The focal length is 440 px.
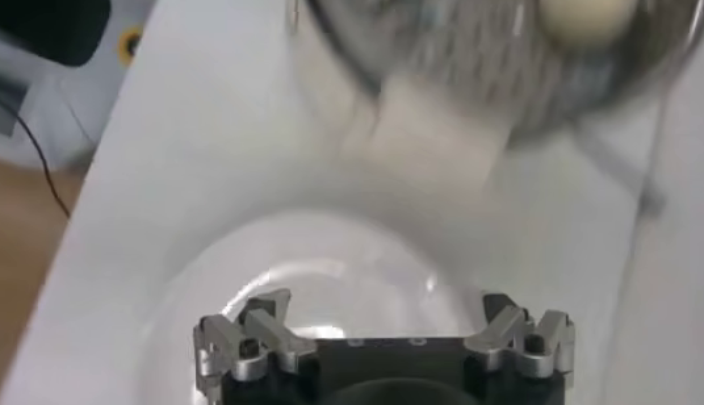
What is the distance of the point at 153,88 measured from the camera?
1.344ft

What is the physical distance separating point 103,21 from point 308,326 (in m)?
0.80

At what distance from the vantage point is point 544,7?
32.7 cm

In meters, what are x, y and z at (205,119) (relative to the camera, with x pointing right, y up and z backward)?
(-0.140, 0.080, -0.417)

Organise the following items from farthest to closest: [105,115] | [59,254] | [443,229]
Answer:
[105,115], [443,229], [59,254]

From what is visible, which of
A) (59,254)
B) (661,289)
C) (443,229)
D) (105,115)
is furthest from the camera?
(105,115)

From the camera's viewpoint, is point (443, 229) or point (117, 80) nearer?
point (443, 229)

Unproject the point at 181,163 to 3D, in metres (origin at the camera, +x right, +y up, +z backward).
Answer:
(-0.160, 0.036, -0.411)

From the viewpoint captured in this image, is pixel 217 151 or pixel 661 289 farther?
pixel 661 289

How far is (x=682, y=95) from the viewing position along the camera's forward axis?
536 millimetres

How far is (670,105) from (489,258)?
0.32 meters

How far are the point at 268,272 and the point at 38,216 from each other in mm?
948

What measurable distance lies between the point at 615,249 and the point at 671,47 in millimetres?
278

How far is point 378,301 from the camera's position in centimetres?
44.0

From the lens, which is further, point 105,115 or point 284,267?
point 105,115

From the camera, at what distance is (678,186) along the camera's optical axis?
0.53 metres

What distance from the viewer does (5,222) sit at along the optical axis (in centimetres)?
105.5

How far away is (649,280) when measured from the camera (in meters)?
0.51

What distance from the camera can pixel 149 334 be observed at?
0.39m

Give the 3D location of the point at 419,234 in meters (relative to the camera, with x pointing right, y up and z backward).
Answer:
(0.071, -0.034, -0.456)

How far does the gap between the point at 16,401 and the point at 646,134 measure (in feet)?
2.33

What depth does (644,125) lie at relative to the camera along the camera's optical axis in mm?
524

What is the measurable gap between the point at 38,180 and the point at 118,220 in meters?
0.88
